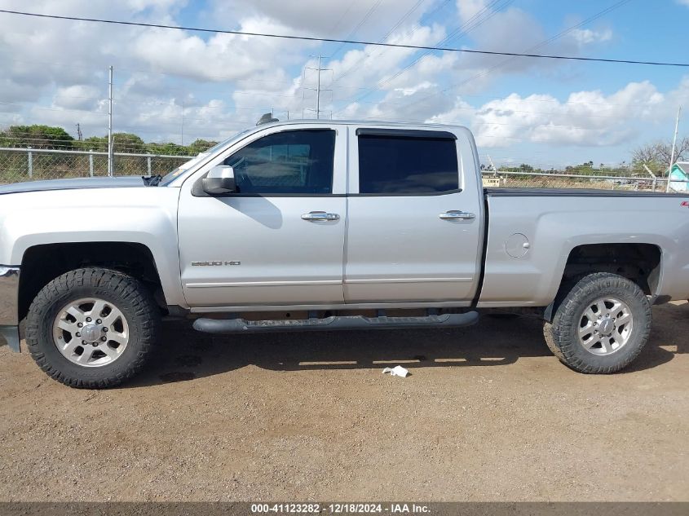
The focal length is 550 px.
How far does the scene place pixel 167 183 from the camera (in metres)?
4.12

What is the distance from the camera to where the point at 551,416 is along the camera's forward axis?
3.82 meters

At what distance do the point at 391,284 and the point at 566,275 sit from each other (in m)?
1.58

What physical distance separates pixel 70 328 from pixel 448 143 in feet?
10.5

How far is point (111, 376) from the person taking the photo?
13.1 feet

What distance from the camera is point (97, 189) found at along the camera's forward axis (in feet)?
12.8

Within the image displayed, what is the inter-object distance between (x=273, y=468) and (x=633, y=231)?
336 centimetres

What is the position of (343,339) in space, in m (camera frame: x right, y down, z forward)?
(-0.01, 0.79, 5.29)

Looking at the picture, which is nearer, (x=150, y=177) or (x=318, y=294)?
(x=318, y=294)

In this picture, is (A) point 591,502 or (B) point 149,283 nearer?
(A) point 591,502

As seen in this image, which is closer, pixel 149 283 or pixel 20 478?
pixel 20 478

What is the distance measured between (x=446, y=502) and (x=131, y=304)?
2.53 metres

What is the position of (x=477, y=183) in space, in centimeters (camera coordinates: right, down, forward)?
(105, -60, 434)

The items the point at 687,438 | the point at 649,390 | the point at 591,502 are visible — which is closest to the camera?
the point at 591,502

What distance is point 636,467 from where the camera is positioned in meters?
3.21

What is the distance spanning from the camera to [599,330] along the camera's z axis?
15.0 ft

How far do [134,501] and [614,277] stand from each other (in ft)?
12.8

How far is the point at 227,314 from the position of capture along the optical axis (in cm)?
426

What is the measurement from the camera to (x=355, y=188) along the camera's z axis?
4.16m

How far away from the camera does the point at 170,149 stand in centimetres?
1908

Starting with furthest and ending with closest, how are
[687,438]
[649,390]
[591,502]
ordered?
[649,390] → [687,438] → [591,502]

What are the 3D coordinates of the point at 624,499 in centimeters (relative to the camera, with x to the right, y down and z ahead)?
(149, 128, 290)

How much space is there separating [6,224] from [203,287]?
139 centimetres
